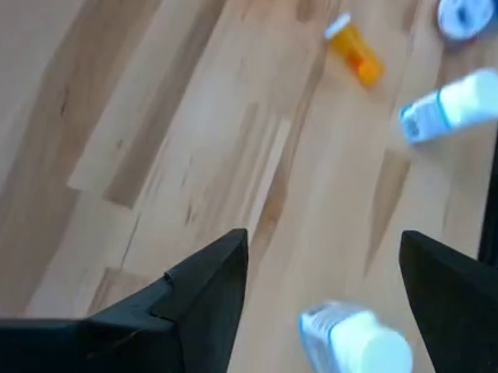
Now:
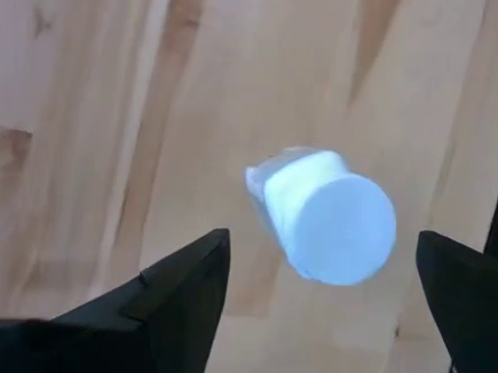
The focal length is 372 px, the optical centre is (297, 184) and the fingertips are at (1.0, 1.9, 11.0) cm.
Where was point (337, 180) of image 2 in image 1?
[377, 336]
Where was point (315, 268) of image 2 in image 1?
out of view
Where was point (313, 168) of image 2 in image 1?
[359, 325]
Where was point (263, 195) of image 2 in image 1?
[329, 343]
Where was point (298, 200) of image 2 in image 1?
[356, 352]
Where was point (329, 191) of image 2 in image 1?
[375, 347]
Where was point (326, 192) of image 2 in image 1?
[373, 348]
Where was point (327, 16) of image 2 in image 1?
[354, 214]
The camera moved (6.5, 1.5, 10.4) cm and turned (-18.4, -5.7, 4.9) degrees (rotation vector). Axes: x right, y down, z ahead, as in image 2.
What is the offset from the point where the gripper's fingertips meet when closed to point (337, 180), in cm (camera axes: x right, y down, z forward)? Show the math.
Same point in image 1: (377, 336)
Lens distortion: small
With the camera's turn undone = (377, 336) rotated by (18.4, 5.7, -4.9) degrees = (417, 203)
Disparity in x = 417 - 337 = 80 px
Pixels from centre = 417 - 297 = 120 px
Depth = (focal length · move right - pixels from centre · move ahead) / disparity = (372 · 6.5 - 120 · 10.4) / 80 = (2418 - 1248) / 80 = 1170 / 80 = 14.6 cm
Right of the camera = (x - centre x) · depth / focal length = (337 - 297) · 14.6 / 372 = 1.6 cm
Down from the camera = (y - centre y) · depth / focal length = (180 - 184) · 14.6 / 372 = -0.2 cm
From the fingertips = (right, down, depth) - fingertips = (1.6, -0.2, 14.6) - (1.0, 1.9, 11.0) = (0.6, -2.1, 3.6) cm
Would closing now pinch that exact spot? no
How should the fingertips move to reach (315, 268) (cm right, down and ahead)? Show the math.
Same point in image 1: out of view, so can't triangulate
Estimated depth ≈ 14.1 cm
Right of the camera = (x - centre x) · depth / focal length = (315 - 297) · 14.1 / 372 = 0.7 cm
Down from the camera = (y - centre y) · depth / focal length = (268 - 184) · 14.1 / 372 = 3.2 cm
From the fingertips = (right, down, depth) - fingertips = (0.7, 3.2, 14.1) - (1.0, 1.9, 11.0) = (-0.3, 1.3, 3.1) cm
Would closing now pinch that exact spot? no
